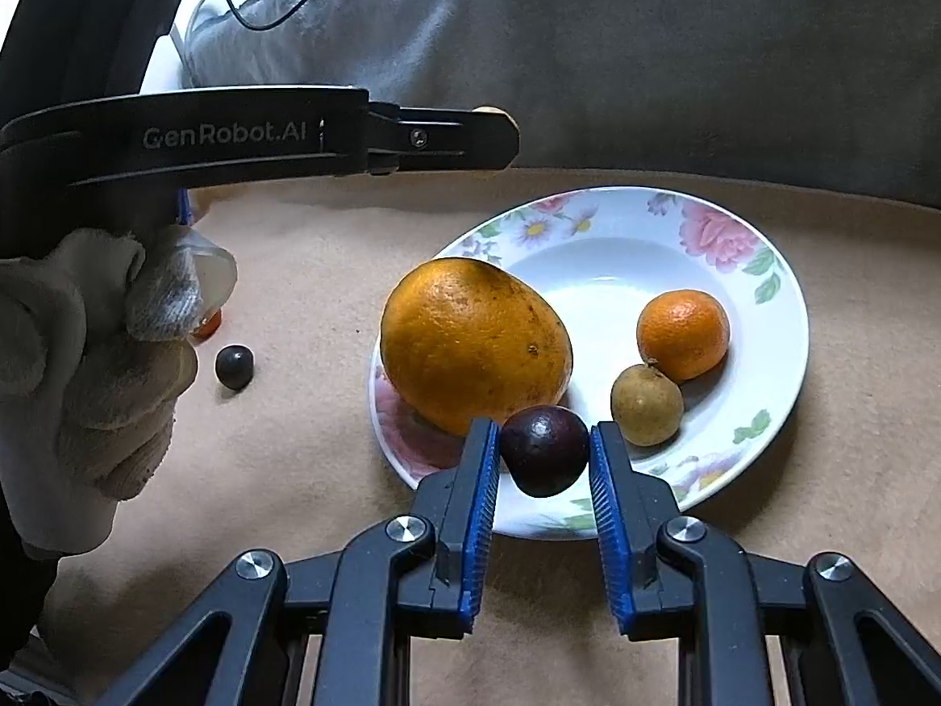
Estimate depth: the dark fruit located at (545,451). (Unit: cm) 11.2
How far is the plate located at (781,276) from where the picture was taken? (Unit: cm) 18.5
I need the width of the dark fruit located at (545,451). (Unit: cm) 2.1
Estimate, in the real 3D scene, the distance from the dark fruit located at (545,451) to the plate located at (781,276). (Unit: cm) 13.0
